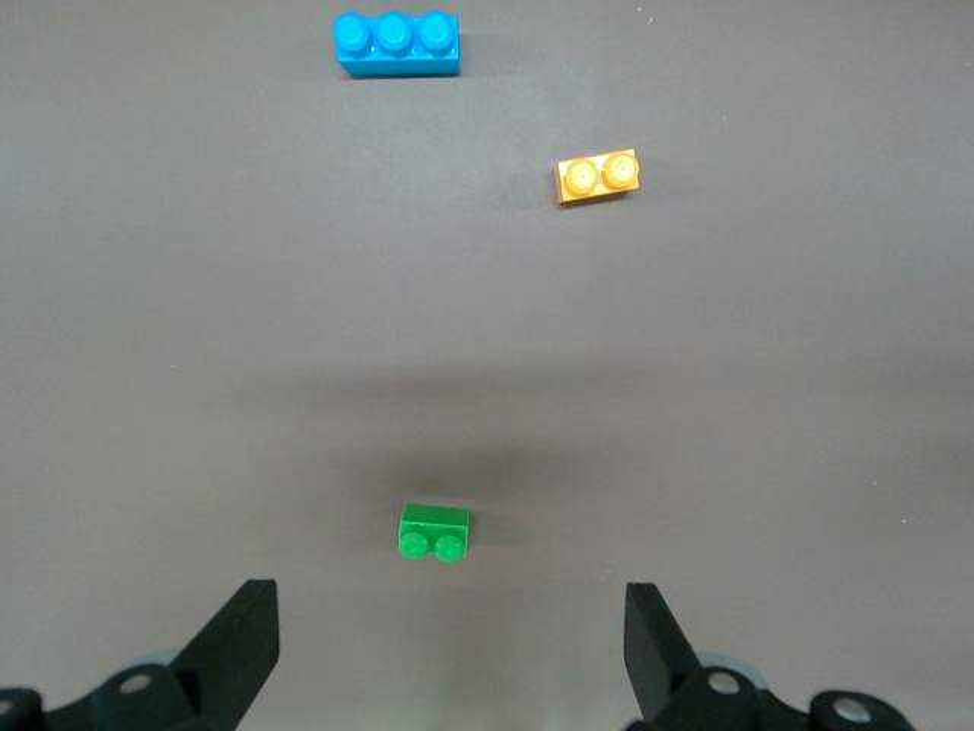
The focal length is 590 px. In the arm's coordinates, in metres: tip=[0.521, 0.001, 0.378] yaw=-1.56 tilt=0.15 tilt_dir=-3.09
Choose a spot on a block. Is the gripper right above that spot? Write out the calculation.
Block: at (393, 44)
Where the gripper would land: (477, 340)
Offset right in the picture ≈ -0.056 m
Offset up in the picture ≈ 0.236 m
Picture right, in the arm's axes = (cos(yaw), sin(yaw)) = (cos(-1.56), sin(-1.56)) = (0.011, -1.000)
Picture up, in the arm's axes = (-sin(yaw), cos(yaw)) = (1.000, 0.011)
Move = offset right × picture right + offset up × picture up = -0.056 × (0.011, -1.000) + 0.236 × (1.000, 0.011) = (0.235, 0.059) m
New position = tip + move = (0.521, 0.001) + (0.235, 0.059) = (0.756, 0.060) m
Length of the move = √(0.235² + 0.059²) = 0.242 m
Lined up (within 0.02 m)? 0.242 ≥ 0.02, so no
